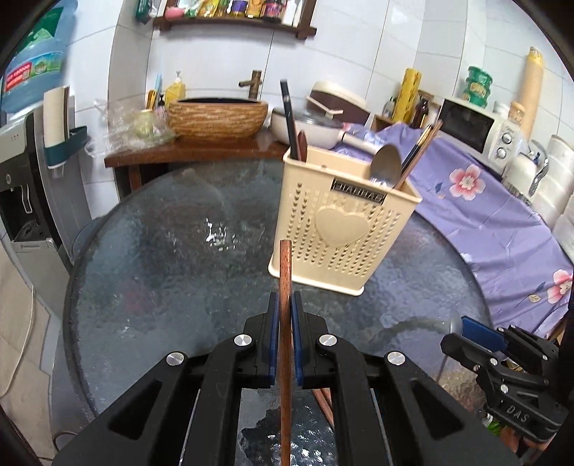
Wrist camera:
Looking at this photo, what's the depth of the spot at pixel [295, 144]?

21.3cm.

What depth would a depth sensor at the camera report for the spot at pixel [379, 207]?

19.9cm.

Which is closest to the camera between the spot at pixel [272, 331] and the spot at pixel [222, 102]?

The spot at pixel [272, 331].

